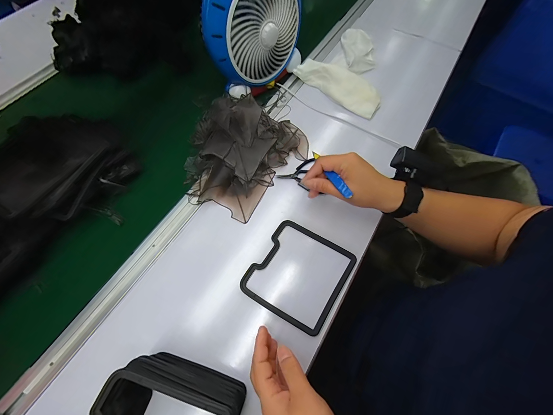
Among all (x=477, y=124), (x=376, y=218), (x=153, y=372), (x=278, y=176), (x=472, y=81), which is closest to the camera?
(x=153, y=372)

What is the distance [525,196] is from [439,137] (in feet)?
0.880

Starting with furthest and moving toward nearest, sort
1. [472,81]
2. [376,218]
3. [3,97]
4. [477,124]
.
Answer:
[477,124]
[472,81]
[3,97]
[376,218]

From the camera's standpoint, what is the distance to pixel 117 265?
0.567 m

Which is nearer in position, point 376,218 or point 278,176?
point 376,218

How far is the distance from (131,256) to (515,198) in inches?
37.70

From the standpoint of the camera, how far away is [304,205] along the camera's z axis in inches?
17.54

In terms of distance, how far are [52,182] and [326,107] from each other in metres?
0.542

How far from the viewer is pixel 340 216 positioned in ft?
1.396

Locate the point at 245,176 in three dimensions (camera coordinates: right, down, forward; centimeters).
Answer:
(-5.9, -5.9, 45.5)

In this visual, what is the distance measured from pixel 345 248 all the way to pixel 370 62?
488mm

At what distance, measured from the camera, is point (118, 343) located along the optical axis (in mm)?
377

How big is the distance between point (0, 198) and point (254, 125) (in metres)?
0.418

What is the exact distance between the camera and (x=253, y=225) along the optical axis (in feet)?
1.430

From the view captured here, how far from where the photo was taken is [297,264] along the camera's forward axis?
1.333 ft

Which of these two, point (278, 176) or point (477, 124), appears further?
point (477, 124)

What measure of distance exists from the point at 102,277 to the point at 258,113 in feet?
1.668

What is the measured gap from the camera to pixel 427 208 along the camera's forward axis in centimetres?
35.1

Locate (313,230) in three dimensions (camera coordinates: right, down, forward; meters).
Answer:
(0.066, 0.041, 0.425)

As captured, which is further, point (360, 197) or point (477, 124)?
point (477, 124)

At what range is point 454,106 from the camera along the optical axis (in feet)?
3.893

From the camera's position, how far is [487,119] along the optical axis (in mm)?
1205

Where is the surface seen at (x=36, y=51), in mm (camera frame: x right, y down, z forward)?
(-644, -419, 639)
